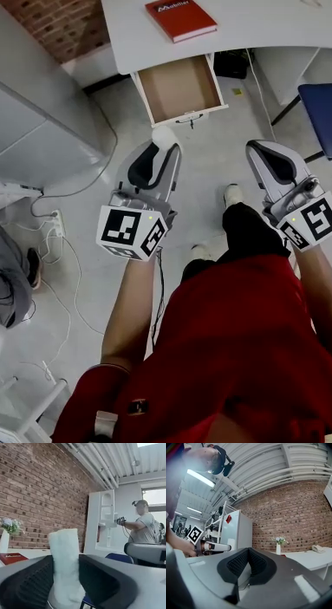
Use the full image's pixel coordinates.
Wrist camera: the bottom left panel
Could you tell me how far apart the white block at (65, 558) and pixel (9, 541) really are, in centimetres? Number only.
103.1
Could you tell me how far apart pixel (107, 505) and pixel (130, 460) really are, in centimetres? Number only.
150.6
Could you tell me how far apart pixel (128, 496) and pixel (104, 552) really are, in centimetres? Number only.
195.5
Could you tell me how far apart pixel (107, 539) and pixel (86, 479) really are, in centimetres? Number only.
155.4
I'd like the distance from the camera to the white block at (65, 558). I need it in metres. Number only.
0.107
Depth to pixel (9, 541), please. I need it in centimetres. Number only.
81.8
